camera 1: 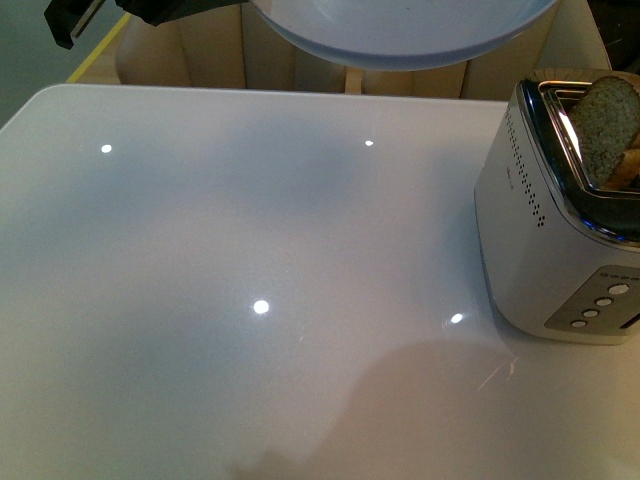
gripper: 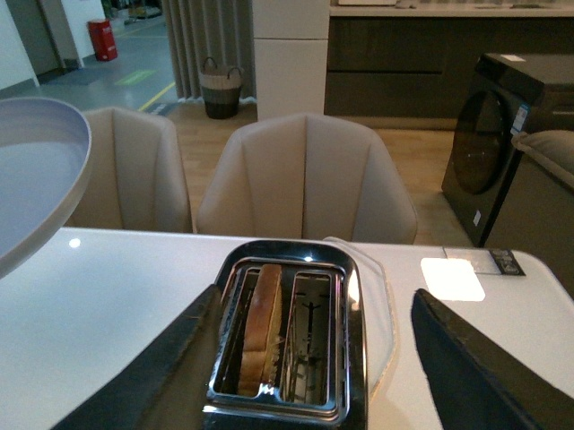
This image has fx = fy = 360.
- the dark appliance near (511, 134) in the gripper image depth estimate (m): 1.56
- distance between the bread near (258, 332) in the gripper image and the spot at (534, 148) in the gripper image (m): 1.51
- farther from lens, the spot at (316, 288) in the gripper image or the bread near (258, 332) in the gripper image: spot at (316, 288) in the gripper image
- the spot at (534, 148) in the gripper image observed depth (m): 1.37
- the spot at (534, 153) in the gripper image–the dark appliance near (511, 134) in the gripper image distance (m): 0.24
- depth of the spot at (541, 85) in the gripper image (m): 1.38
